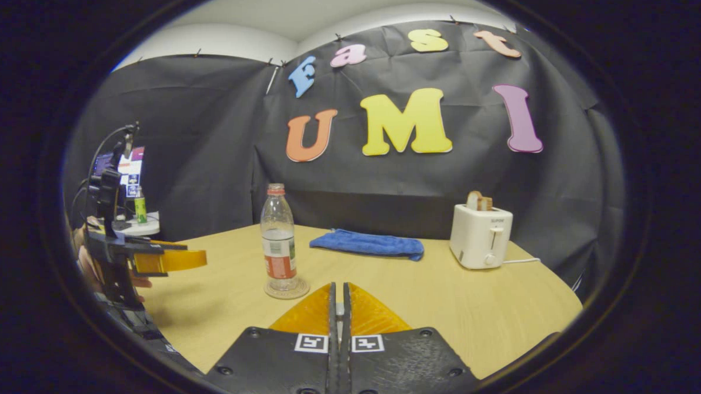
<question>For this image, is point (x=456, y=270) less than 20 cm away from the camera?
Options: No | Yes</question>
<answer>No</answer>
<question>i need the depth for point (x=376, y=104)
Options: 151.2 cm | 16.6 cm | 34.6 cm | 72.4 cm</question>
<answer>72.4 cm</answer>
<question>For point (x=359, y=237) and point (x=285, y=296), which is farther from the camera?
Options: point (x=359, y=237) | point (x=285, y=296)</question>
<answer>point (x=359, y=237)</answer>
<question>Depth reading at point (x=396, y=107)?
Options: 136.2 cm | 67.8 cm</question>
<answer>67.8 cm</answer>
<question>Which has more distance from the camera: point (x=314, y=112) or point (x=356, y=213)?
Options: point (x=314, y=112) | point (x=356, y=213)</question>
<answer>point (x=314, y=112)</answer>
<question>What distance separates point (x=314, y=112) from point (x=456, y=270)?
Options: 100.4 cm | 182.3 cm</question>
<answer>100.4 cm</answer>
